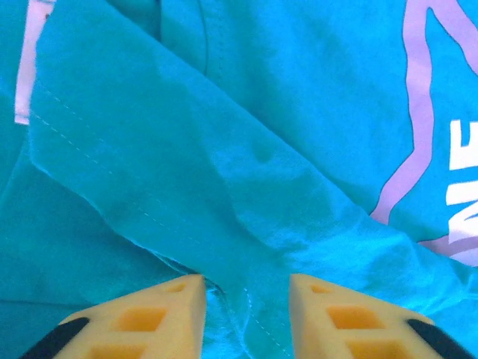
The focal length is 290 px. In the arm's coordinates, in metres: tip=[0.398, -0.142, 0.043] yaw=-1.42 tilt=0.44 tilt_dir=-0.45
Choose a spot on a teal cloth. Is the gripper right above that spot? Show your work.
Teal cloth: at (165, 162)
Where the gripper would land: (235, 270)
Offset right in the picture ≈ -0.024 m
Offset up in the picture ≈ 0.040 m
Picture right, in the arm's axes = (cos(yaw), sin(yaw)) = (cos(-1.42), sin(-1.42)) = (0.150, -0.989)
Picture up, in the arm's axes = (-sin(yaw), cos(yaw)) = (0.989, 0.150)
Move = offset right × picture right + offset up × picture up = -0.024 × (0.150, -0.989) + 0.040 × (0.989, 0.150) = (0.036, 0.030) m
Target = tip + move = (0.398, -0.142) + (0.036, 0.030) = (0.434, -0.112) m
Distance to move = √(0.036² + 0.030²) = 0.047 m
Lined up (within 0.02 m)? 0.047 ≥ 0.02, so no
